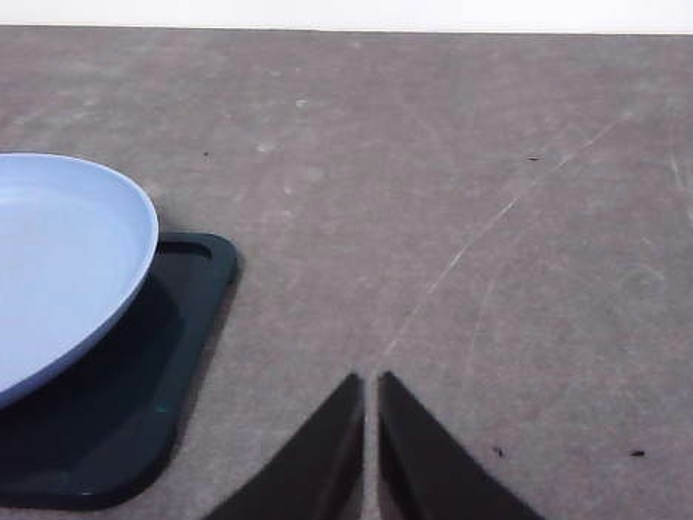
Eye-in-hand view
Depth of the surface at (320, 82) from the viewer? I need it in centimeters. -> Estimated at 57.4 centimeters.
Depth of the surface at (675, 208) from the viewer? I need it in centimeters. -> Estimated at 40.0 centimeters.
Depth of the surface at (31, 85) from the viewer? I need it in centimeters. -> Estimated at 56.8 centimeters.
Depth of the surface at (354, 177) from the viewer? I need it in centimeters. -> Estimated at 43.7 centimeters.
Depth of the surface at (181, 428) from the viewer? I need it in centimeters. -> Estimated at 26.9 centimeters.
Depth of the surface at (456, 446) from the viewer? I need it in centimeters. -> Estimated at 9.6 centimeters.
